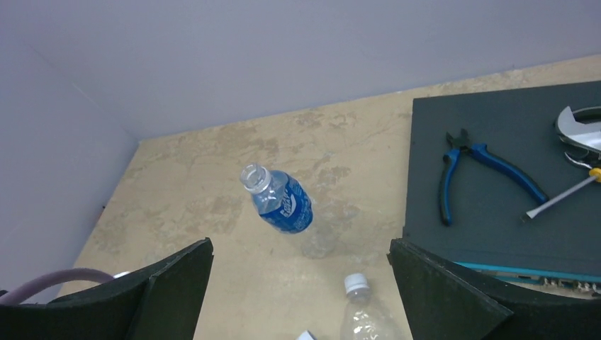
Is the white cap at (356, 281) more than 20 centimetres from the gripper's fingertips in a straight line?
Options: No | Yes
Yes
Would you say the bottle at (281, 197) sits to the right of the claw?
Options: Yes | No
No
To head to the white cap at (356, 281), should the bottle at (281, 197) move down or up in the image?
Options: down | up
down
